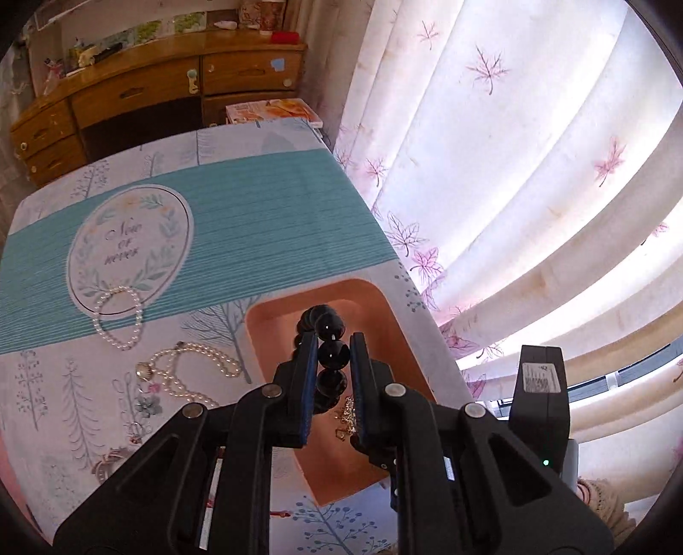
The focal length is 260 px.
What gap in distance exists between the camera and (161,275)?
244 millimetres

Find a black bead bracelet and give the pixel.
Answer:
(329,346)

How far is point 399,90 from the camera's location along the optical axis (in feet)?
1.328

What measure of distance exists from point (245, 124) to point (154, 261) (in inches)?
12.01

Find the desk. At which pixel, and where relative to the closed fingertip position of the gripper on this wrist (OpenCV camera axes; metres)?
(141,94), offset (-0.619, -0.590, 0.395)

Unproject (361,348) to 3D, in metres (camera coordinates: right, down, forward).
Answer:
(0.010, 0.032, 0.099)

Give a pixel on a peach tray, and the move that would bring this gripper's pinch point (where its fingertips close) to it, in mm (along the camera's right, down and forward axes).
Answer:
[397,329], offset (58, 21, 99)

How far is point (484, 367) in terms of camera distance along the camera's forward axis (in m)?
0.341

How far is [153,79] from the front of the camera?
0.507 m

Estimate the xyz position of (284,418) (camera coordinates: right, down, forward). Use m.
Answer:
(-0.015, 0.045, 0.069)

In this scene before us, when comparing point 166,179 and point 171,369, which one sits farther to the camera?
point 166,179

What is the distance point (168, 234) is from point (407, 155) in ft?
1.255

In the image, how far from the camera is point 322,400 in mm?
120

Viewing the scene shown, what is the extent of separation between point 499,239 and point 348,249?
0.200 m

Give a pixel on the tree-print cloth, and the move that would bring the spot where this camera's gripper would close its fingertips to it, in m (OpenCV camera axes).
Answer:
[273, 231], offset (-0.072, -0.078, 0.175)

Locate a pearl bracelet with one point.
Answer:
(118, 316)

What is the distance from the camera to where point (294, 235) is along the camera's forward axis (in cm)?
30.9

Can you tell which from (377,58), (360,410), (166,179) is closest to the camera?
(360,410)

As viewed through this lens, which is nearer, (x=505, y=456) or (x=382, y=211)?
(x=505, y=456)

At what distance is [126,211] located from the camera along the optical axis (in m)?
0.270

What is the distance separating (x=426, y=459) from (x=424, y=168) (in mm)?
423

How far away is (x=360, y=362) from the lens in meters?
0.090
